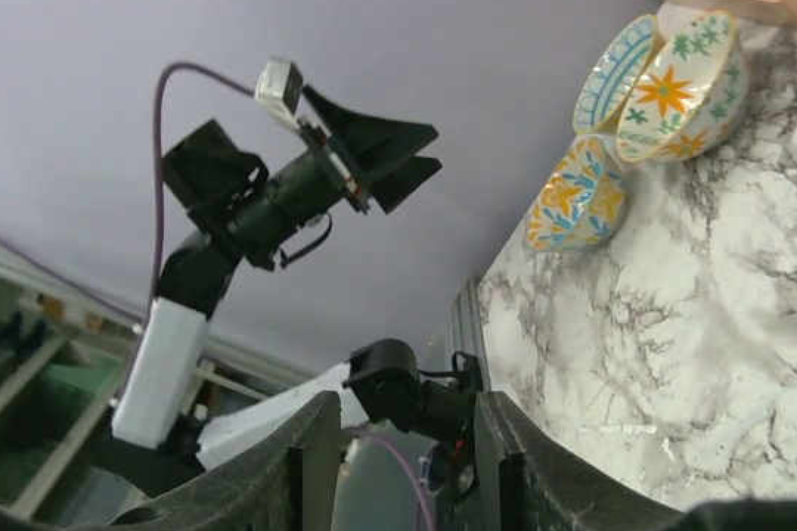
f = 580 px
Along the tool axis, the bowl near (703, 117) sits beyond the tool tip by 28.9 cm.
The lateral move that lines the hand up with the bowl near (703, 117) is 20.1 cm right.
